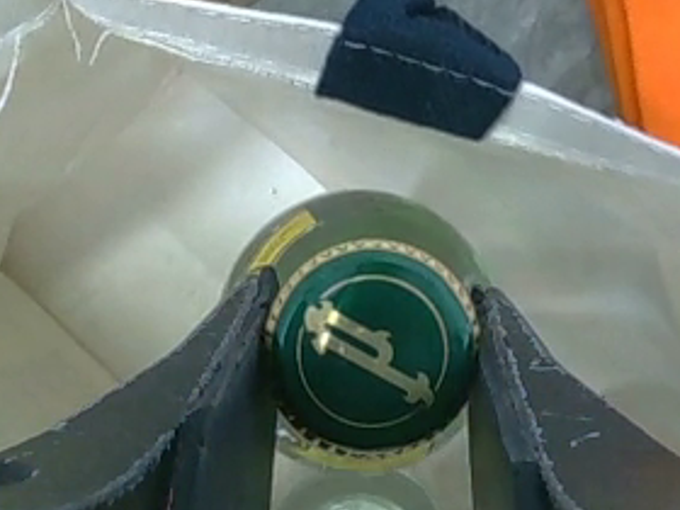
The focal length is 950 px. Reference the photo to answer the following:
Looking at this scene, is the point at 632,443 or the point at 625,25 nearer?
the point at 632,443

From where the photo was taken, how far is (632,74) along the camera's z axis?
1.353ft

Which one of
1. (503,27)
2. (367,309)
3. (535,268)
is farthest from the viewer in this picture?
(503,27)

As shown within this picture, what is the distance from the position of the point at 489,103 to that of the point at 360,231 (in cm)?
6.8

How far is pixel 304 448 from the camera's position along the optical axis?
0.086 m

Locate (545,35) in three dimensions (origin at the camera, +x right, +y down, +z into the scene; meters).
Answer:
(0.101, -0.108, 0.455)

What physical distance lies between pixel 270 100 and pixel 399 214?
264mm

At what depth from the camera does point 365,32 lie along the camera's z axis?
0.588ft

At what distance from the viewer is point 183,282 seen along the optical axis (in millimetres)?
434

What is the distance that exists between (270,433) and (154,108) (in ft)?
1.156

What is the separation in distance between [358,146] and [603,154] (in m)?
0.186

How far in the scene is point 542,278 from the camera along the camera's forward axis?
36.2 cm

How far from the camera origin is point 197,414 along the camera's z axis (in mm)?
93

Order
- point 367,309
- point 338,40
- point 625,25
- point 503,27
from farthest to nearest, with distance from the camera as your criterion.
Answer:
point 503,27, point 625,25, point 338,40, point 367,309

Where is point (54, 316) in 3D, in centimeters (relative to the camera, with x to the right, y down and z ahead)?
(-12.4, 2.6, 42.9)

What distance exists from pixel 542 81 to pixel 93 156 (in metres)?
0.211

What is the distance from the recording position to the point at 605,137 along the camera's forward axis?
0.193 m

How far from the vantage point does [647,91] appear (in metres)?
0.406

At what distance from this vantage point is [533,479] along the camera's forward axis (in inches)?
3.08

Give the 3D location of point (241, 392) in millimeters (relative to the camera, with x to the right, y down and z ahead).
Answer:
(-10, 14, 99)

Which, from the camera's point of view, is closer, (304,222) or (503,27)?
(304,222)

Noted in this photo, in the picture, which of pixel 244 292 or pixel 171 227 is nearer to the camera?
pixel 244 292

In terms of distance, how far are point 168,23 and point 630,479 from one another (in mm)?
143
